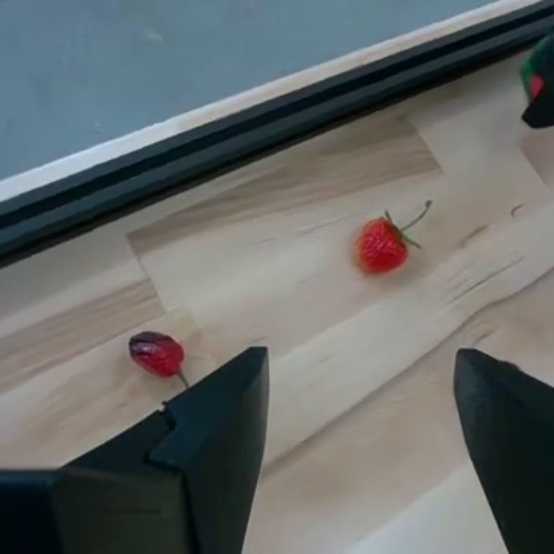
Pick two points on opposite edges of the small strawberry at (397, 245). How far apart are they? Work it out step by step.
True size ≈ 2.7 cm
Edges: (388, 213), (403, 264)
Size in pixels = √((403 - 388)² + (264 - 213)²) = 53 px
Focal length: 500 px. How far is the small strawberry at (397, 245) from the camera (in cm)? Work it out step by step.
Distance = focal length × true size / size in pixels = 500 × 2.7 / 53 = 25.5 cm
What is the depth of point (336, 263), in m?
0.257
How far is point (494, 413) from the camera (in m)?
0.086
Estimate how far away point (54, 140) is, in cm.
113.8
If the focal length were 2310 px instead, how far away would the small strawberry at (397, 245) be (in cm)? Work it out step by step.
Distance = focal length × true size / size in pixels = 2310 × 2.7 / 53 = 117.7 cm
